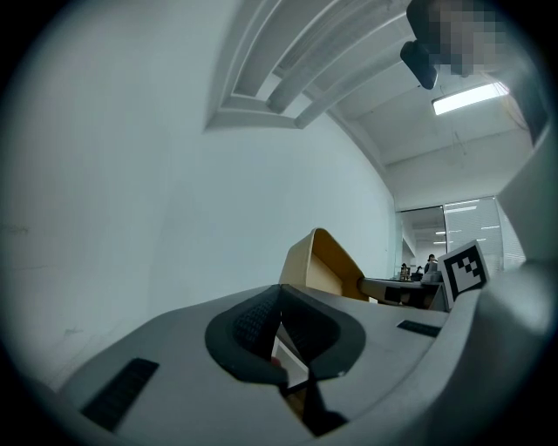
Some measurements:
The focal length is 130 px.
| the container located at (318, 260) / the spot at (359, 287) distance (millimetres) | 106 |
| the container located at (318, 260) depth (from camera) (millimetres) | 193 |
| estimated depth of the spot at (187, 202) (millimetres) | 501 |
